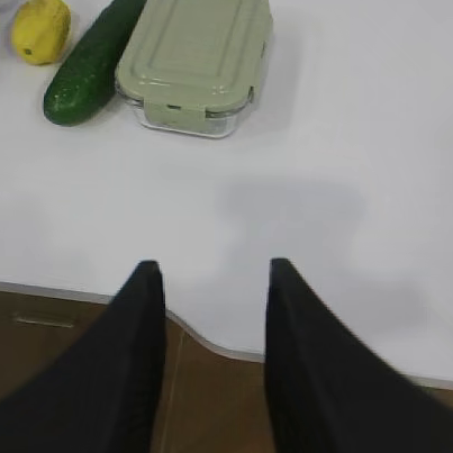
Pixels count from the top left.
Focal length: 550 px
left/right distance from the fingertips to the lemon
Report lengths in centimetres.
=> left 13.6 cm
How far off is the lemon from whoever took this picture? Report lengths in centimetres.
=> 46.6 cm
